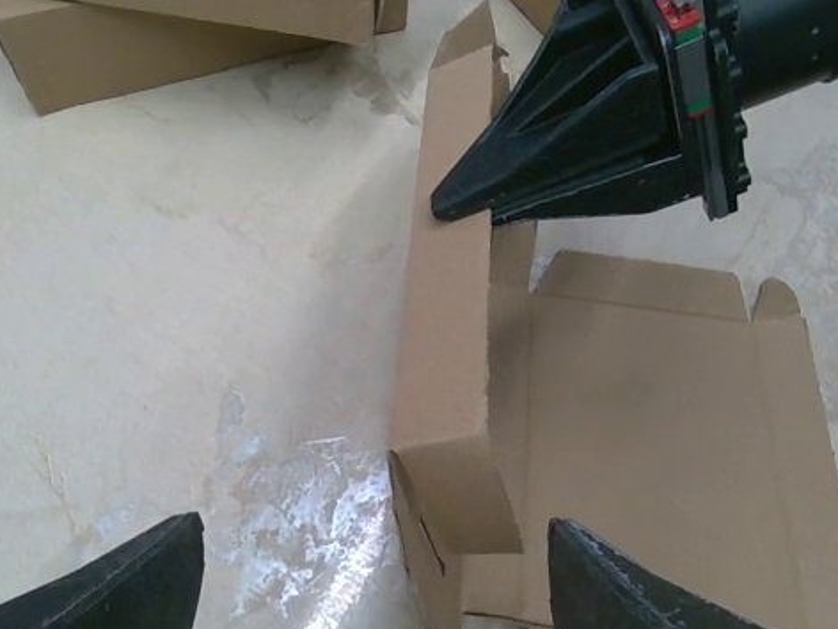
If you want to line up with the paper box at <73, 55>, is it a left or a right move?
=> left
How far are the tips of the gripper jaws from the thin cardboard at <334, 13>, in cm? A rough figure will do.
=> roughly 34 centimetres
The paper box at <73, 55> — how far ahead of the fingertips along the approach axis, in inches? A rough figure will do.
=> roughly 14 inches
